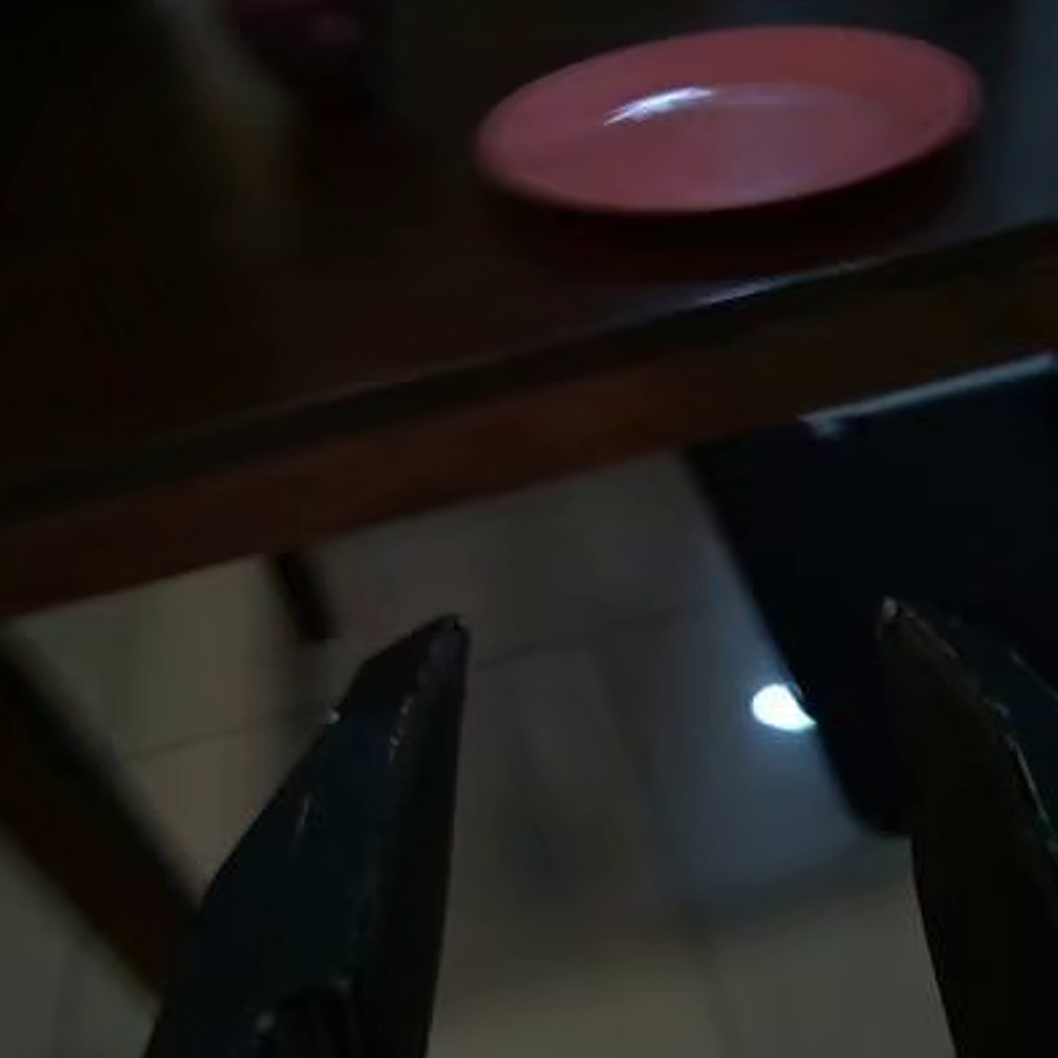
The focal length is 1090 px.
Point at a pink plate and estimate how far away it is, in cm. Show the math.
Position in the image: (717, 121)
Edges: (478, 151), (976, 88)
Size in pixels = sqrt((976 - 478)^2 + (151 - 88)^2) = 502 px
True size: about 21.3 cm
Depth = focal length * true size / size in pixels = 1090 * 21.3 / 502 = 46.2 cm
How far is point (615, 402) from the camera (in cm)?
40.7
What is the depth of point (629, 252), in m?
0.415
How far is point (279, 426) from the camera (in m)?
0.380
